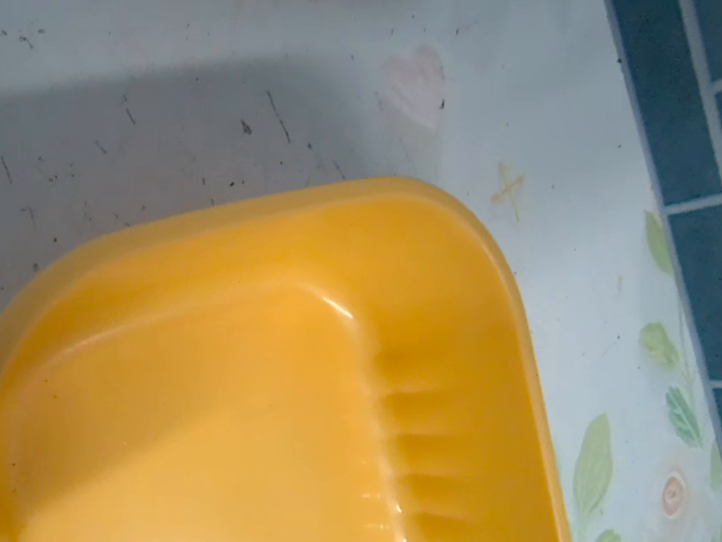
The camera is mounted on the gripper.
What is the true 3D distance from the surface at <537, 301> to the surface at <320, 139>? (in millimeters)
139mm

What's the distance from my viewpoint to the surface at <320, 139>? (in millimeters)
233mm

Can you tell how far the surface at <537, 301> is from the camera? (in millimeters)
306mm

Is the surface at <113, 25> nearer to the point the photo was taken from than the surface at <564, 65>? True or false?
true

How far would I have to move to get from the surface at <608, 365> to the surface at <679, 471> in a straight line? (in millimeters)
91mm

Given 140mm, is the surface at <611, 511> nearer the camera than that? True or false?
false

Using depth, how far is the surface at <113, 25> from the surface at <611, 511>? (in millimeters)
319mm

